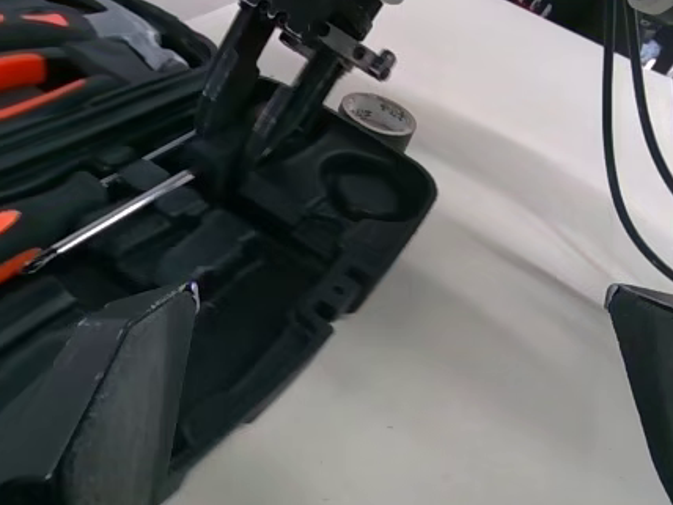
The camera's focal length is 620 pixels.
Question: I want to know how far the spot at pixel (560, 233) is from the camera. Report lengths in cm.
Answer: 39.1 cm.

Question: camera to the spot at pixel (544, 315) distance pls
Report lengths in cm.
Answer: 32.3 cm.

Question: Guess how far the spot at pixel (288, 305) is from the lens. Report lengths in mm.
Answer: 251 mm.

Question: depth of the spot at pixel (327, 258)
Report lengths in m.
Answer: 0.271 m.

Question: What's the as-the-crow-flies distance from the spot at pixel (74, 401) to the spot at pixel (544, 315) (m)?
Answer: 0.293 m.

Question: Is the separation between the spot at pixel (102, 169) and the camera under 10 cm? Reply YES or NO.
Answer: NO.

